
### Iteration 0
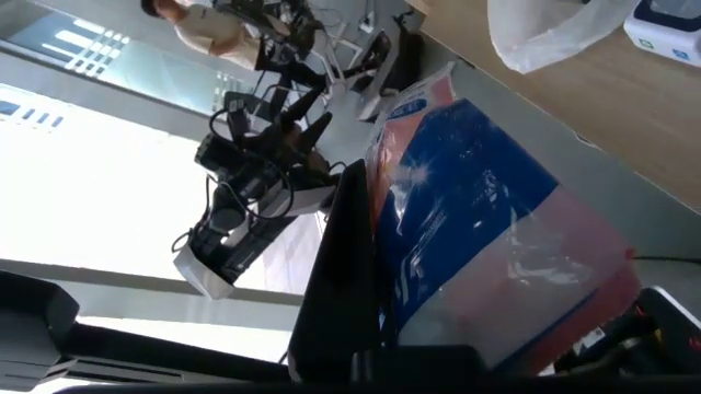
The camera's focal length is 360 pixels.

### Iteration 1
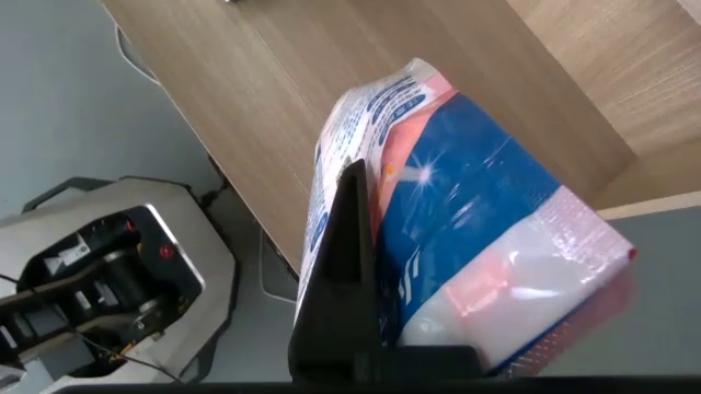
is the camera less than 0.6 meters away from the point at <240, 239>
No.
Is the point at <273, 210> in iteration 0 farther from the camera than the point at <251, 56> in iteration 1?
Yes.
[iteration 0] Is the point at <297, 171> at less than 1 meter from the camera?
Yes.
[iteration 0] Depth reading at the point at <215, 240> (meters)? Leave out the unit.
0.567
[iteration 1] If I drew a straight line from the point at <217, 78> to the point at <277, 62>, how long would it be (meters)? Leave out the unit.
0.074
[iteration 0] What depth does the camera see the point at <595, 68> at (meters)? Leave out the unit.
0.499
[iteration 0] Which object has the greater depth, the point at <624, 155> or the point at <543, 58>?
point at <543, 58>
